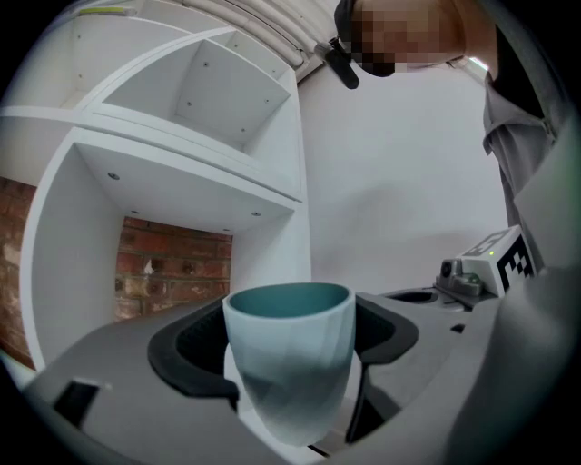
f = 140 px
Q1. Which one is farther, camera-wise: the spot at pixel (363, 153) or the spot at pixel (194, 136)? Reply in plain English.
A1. For the spot at pixel (363, 153) versus the spot at pixel (194, 136), the deeper object is the spot at pixel (363, 153).

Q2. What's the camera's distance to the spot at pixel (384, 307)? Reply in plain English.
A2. In this image, the depth of the spot at pixel (384, 307) is roughly 6.4 cm.

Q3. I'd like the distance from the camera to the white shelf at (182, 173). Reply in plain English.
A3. From the viewpoint of this photo, the white shelf at (182, 173) is 9.6 cm away.

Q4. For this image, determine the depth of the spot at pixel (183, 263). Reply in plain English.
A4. In camera coordinates, the spot at pixel (183, 263) has a depth of 30.6 cm.

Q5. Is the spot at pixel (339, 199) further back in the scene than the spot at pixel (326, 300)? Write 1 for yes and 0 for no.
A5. 1

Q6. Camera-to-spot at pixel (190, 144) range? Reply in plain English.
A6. Measured from the camera, the spot at pixel (190, 144) is 9.7 cm away.

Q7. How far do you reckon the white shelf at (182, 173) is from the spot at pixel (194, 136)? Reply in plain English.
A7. The distance separating the white shelf at (182, 173) and the spot at pixel (194, 136) is roughly 4.0 cm.

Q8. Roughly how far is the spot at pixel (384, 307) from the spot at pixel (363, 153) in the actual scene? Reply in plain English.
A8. The spot at pixel (363, 153) lies at a distance from the spot at pixel (384, 307) of about 60.3 cm.

